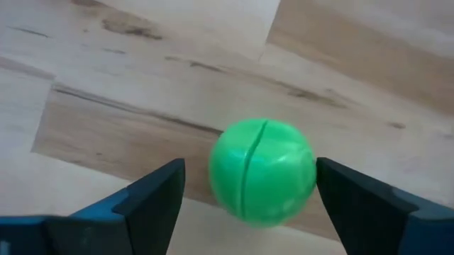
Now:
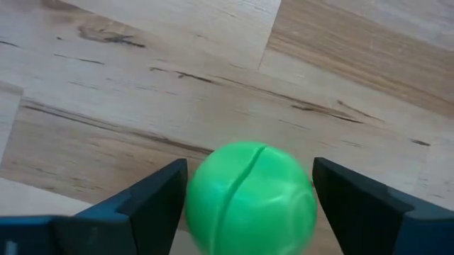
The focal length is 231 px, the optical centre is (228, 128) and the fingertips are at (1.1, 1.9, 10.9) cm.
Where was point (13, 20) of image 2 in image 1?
[45, 14]
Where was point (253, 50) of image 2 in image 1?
[255, 44]
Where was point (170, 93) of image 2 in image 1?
[183, 80]
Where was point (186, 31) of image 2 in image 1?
[197, 26]
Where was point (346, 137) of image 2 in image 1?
[333, 120]
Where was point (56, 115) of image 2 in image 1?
[83, 98]
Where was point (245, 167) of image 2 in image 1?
[256, 136]
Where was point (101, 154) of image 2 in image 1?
[122, 133]
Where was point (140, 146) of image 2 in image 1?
[156, 125]
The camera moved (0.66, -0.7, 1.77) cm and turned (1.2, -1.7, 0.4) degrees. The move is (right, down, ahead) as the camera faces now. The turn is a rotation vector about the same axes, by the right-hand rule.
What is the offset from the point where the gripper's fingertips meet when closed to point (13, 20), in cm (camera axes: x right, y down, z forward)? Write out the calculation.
In image 1: (45, 14)
Lens distortion: small
With the camera's turn undone = (45, 14) rotated by (-1.2, 1.7, -0.4) degrees = (57, 24)
Disparity in x = 57 − 13 = 44 px
Pixels from centre = 57 − 228 = -171 px
Depth = (focal length × move right − pixels from centre × move ahead) / disparity = (231 × 0.66 − (-171) × 1.77) / 44 = (152.46 − (-302.67)) / 44 = 455.13 / 44 = 10.3 cm
Right of the camera = (x − centre x) × depth / focal length = (13 − 228) × 10.3 / 231 = -9.6 cm
Down from the camera = (y − centre y) × depth / focal length = (20 − 128) × 10.3 / 231 = -4.8 cm
From the fingertips = (right, down, depth) − fingertips = (-9.6, -4.8, 10.3) − (1.1, 1.9, 10.9) = (-10.7, -6.7, -0.6) cm
Between the fingers? no
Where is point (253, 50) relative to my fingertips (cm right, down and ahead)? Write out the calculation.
In image 1: (255, 44)
Lens distortion: small
With the camera's turn undone = (255, 44) rotated by (-1.2, 1.7, -0.4) degrees = (261, 49)
Disparity in x = 261 − 253 = 8 px, too small to triangulate
Estimated depth ≈ 11.2 cm
Right of the camera = (x − centre x) × depth / focal length = (253 − 228) × 11.2 / 231 = 1.2 cm
Down from the camera = (y − centre y) × depth / focal length = (50 − 128) × 11.2 / 231 = -3.8 cm
From the fingertips = (right, down, depth) − fingertips = (1.2, -3.8, 11.2) − (1.1, 1.9, 10.9) = (0.1, -5.7, 0.3) cm
Between the fingers? no
